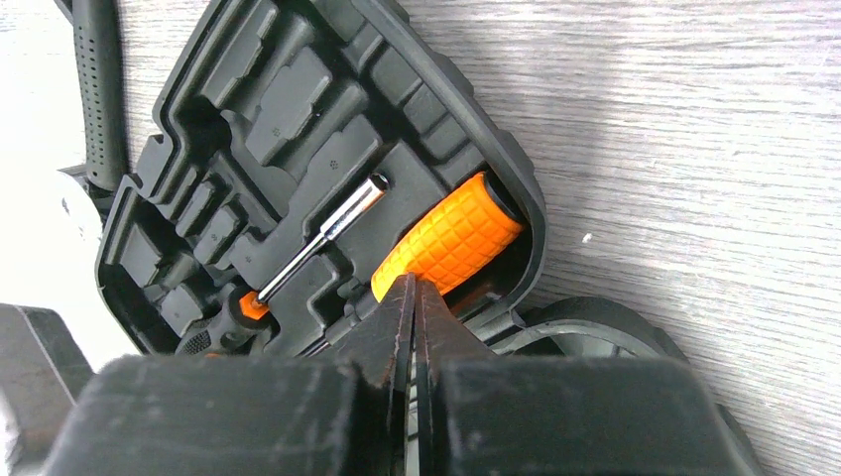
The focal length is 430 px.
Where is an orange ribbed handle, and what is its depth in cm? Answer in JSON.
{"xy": [465, 232], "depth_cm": 13.8}
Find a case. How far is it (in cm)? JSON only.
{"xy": [310, 99], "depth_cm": 15.3}
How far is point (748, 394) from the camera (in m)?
0.15
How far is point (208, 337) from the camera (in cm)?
22.7
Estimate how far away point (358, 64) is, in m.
0.16
